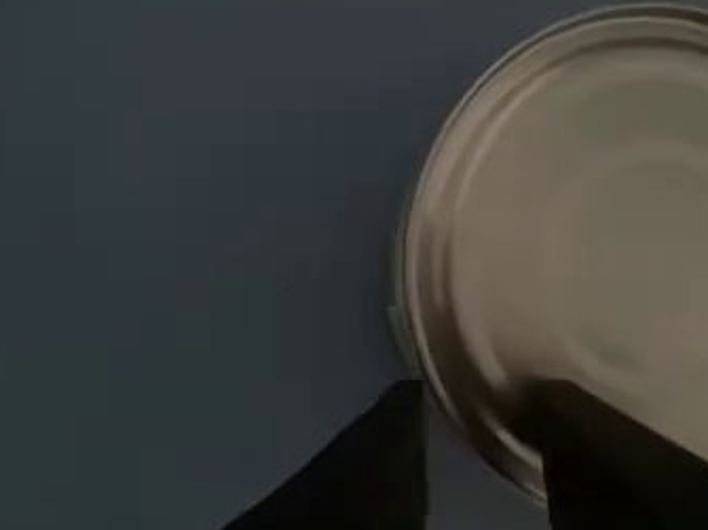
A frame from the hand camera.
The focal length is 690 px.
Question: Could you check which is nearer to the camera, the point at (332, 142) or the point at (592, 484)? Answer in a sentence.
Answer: Between the point at (332, 142) and the point at (592, 484), the one that comes first in depth is the point at (592, 484).

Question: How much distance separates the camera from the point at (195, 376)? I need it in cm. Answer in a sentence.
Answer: From where the picture was taken, the point at (195, 376) is about 12.7 cm away.

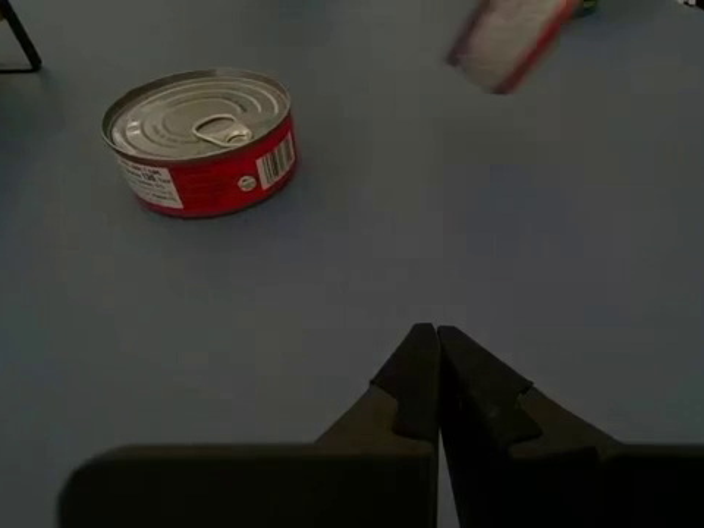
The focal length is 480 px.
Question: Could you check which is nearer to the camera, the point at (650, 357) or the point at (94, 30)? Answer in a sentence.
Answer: Between the point at (650, 357) and the point at (94, 30), the one that comes first in depth is the point at (650, 357).

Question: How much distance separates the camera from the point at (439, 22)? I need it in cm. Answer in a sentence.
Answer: From where the picture was taken, the point at (439, 22) is about 38.0 cm away.

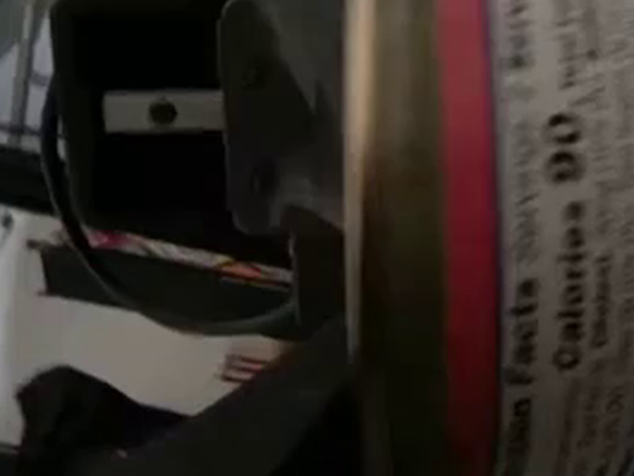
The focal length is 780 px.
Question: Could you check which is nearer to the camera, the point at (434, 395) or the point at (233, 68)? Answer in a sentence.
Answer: Between the point at (434, 395) and the point at (233, 68), the one that comes first in depth is the point at (434, 395).

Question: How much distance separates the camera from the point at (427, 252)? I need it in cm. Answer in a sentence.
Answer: From where the picture was taken, the point at (427, 252) is about 6.9 cm away.

